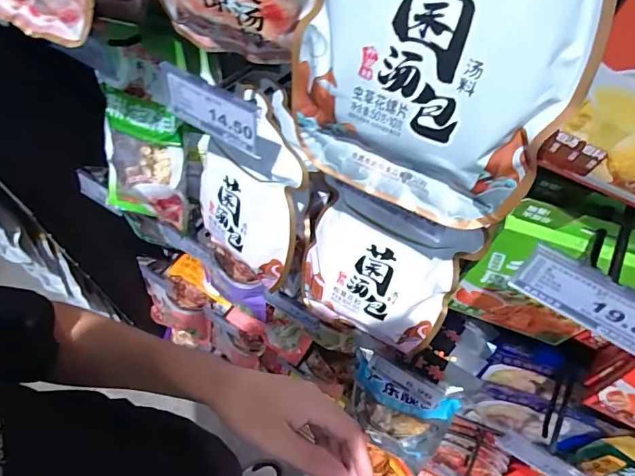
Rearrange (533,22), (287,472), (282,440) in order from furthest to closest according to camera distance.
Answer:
(287,472), (282,440), (533,22)

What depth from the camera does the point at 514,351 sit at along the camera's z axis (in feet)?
2.064

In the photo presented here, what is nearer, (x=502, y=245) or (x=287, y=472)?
(x=502, y=245)

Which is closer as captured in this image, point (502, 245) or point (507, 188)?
point (507, 188)

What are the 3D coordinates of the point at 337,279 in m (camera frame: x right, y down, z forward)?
(0.022, 0.045, 0.463)

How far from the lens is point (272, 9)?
0.315m

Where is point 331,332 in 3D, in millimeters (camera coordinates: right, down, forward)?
(25, 168, 754)

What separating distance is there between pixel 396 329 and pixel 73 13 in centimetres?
40.8

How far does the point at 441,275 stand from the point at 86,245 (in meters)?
0.837

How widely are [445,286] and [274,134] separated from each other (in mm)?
225

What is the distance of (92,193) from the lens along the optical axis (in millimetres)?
724

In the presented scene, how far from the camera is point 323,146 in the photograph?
0.316 m

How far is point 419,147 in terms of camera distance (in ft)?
0.859

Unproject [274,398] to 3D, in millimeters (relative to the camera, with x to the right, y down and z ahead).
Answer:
(-36, 134, 355)

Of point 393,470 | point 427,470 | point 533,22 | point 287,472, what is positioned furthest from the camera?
point 287,472

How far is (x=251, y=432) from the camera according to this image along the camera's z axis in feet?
1.127

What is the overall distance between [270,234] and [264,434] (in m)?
0.206

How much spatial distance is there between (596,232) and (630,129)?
13.4 cm

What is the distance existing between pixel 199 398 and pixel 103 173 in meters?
0.586

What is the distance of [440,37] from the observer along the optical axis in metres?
0.222

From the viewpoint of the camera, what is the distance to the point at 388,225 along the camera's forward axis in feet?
1.338

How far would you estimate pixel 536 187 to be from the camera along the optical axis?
1.246ft

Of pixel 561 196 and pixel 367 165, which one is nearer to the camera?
pixel 367 165
